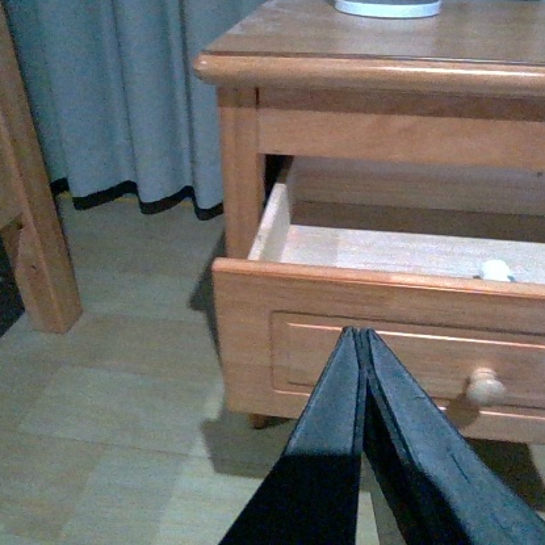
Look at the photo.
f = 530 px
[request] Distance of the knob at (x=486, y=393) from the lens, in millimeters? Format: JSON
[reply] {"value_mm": 358}
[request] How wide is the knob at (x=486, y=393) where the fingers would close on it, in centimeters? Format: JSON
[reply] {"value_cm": 2.5}
